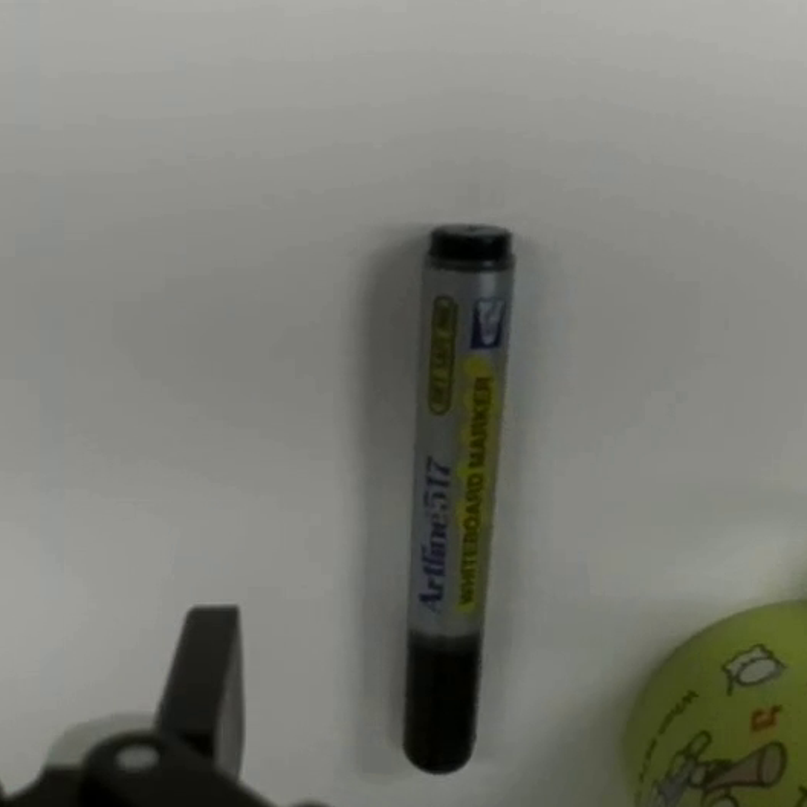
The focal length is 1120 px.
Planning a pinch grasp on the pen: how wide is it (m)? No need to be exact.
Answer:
0.02
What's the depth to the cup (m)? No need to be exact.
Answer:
0.23
